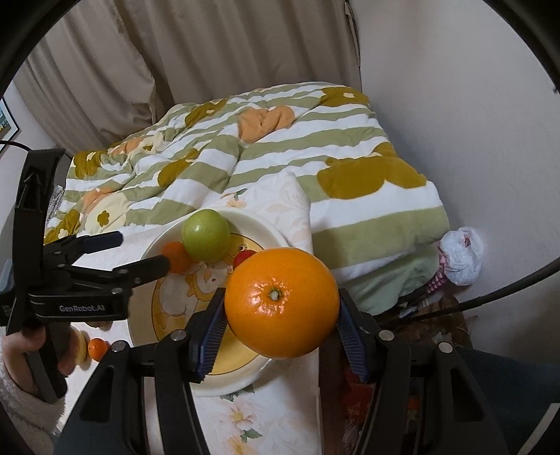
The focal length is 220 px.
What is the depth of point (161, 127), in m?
0.90
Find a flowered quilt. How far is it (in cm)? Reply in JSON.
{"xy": [374, 209], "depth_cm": 35.8}
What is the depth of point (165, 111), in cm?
103.6
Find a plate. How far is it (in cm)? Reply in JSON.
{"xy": [162, 305], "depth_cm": 22.2}
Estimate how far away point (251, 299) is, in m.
0.09
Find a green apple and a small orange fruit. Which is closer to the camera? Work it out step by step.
Green apple: pixel (205, 232), depth ≈ 20.6 cm
Small orange fruit: pixel (280, 302), depth ≈ 8.8 cm
Depths: 8.8 < 20.6
Answer: small orange fruit
